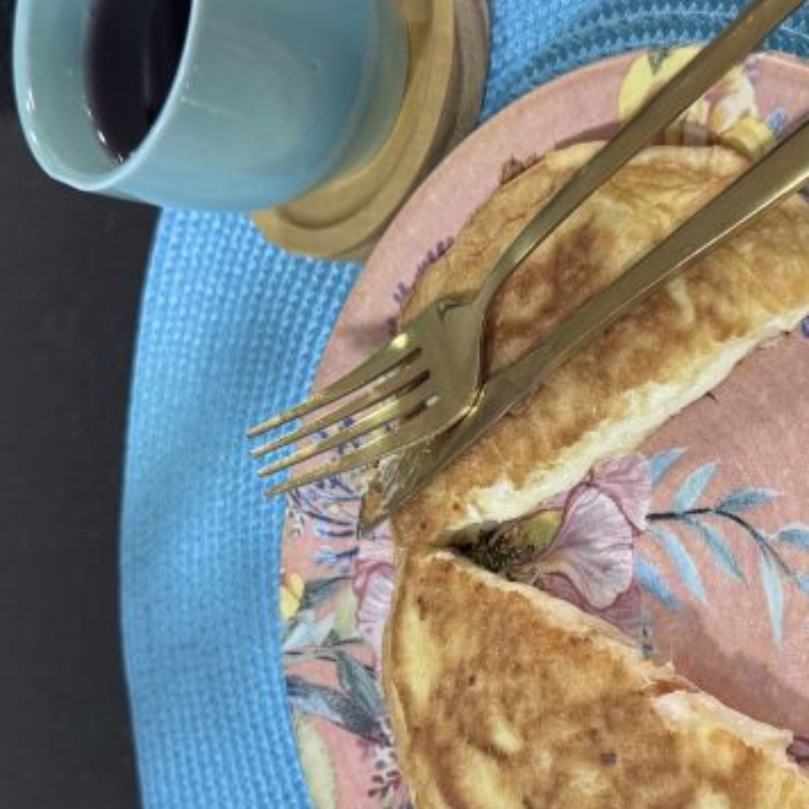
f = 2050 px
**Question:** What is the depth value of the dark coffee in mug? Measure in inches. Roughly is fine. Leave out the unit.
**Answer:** 19

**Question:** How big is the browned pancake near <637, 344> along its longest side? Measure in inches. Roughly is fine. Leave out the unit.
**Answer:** 5

